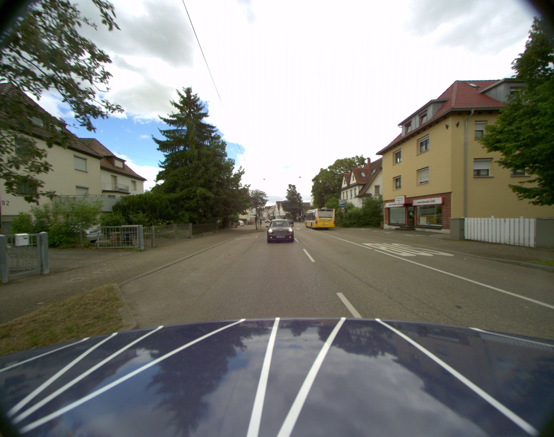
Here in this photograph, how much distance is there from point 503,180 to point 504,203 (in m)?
1.76

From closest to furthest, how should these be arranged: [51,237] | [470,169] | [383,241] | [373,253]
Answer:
[373,253] < [51,237] < [383,241] < [470,169]

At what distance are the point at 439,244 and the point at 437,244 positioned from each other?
0.08m

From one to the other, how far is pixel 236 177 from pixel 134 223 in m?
11.5

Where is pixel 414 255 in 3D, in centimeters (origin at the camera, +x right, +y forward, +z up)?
(579, 823, -148)

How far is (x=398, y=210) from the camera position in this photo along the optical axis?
2159 centimetres

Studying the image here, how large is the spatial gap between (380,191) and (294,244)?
74.7 feet

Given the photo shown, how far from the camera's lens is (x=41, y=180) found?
8.74 ft

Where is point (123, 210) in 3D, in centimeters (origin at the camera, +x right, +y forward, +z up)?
(-1371, 1726, 92)

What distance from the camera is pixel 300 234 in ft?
65.8

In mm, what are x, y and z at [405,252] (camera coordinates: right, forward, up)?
(5837, 8922, -1481)

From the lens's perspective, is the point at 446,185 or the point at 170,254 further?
the point at 446,185

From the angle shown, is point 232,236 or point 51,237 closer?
point 51,237

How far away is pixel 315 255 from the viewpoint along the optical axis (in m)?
8.49

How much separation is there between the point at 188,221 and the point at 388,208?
73.0 ft

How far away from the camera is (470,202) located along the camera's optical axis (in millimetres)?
14618

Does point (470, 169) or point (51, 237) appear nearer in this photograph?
point (51, 237)

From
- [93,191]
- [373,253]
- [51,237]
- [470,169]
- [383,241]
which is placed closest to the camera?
[373,253]

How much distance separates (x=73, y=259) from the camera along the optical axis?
329 inches

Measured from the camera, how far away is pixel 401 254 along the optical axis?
8.56 m

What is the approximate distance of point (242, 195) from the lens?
26.9 m

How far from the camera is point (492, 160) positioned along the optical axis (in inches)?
574

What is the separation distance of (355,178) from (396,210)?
1175cm
